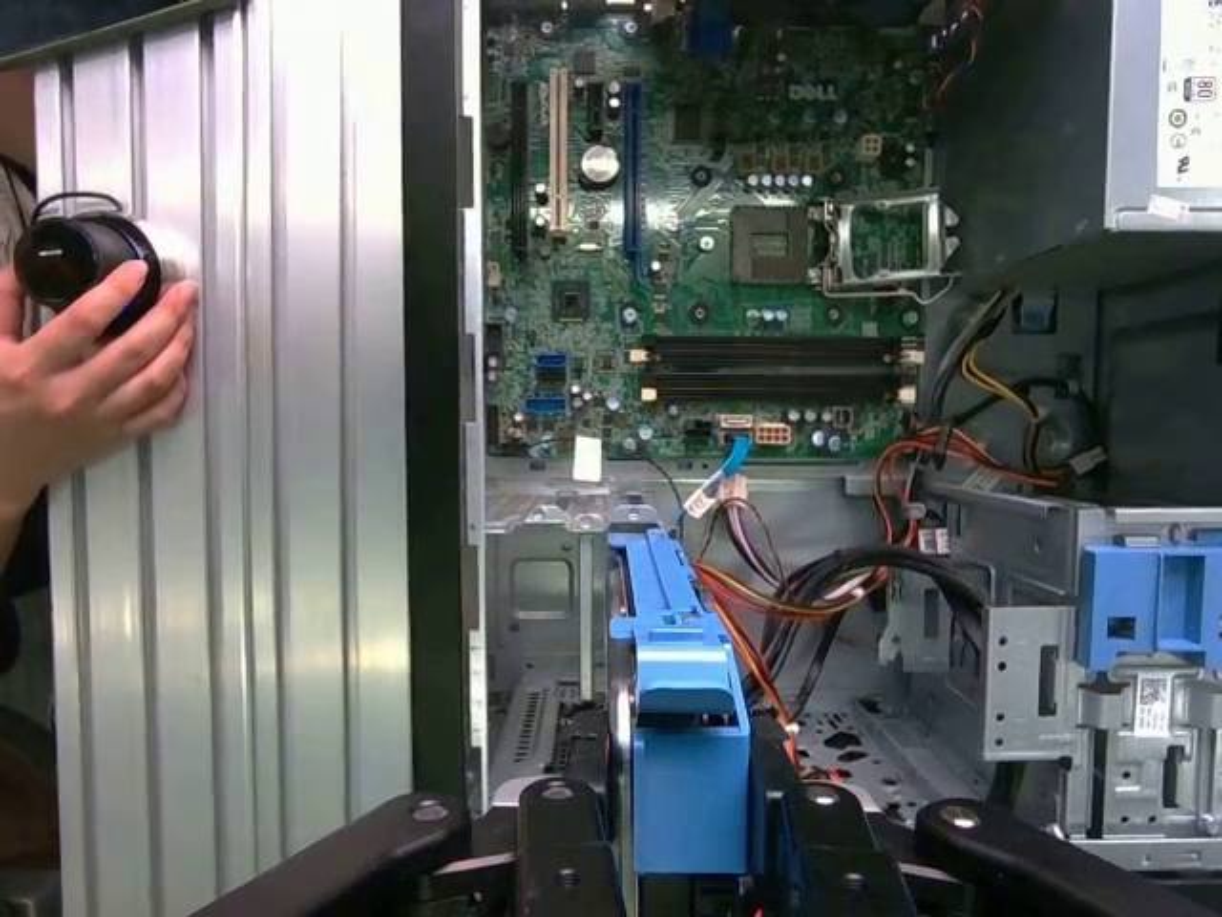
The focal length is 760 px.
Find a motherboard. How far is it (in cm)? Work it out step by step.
Pixel: (711, 214)
Edges: (712, 41), (712, 455)
Span in the image = 455 − 41 = 414 px
Actual span ≈ 22.9 cm
Distance = focal length × actual span ÷ span in the image = 760 × 22.9 ÷ 414 = 42.0 cm
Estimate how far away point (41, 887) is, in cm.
60.5
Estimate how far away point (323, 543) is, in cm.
44.9
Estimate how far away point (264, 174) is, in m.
0.433
